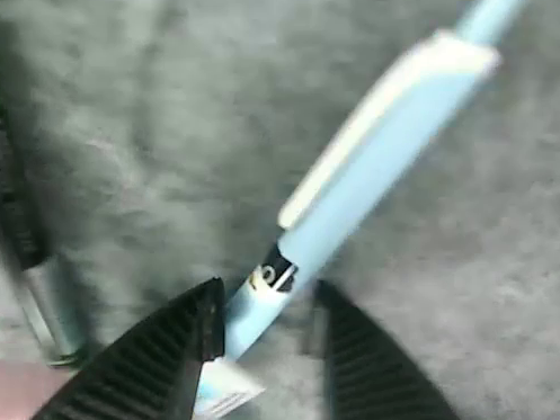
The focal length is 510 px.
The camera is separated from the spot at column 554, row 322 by 12.8 cm.
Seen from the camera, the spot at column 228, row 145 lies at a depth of 10.4 cm.
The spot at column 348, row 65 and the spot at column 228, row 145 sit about 2.8 cm from each other.
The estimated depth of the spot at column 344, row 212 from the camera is 10.5 cm.
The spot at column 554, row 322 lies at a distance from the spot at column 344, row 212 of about 6.5 cm.
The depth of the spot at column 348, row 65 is 9.5 cm.
